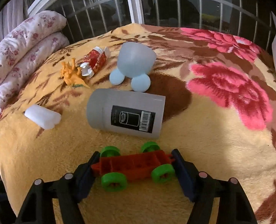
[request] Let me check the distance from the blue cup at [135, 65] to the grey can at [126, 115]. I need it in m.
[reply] around 0.096 m
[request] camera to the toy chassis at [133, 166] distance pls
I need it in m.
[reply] around 0.086 m
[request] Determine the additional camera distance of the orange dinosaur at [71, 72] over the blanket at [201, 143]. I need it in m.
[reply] around 0.086 m
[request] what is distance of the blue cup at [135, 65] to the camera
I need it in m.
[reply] around 0.167 m
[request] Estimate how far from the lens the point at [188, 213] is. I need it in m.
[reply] around 0.066 m
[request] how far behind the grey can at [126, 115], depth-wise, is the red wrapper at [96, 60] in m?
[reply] around 0.113 m
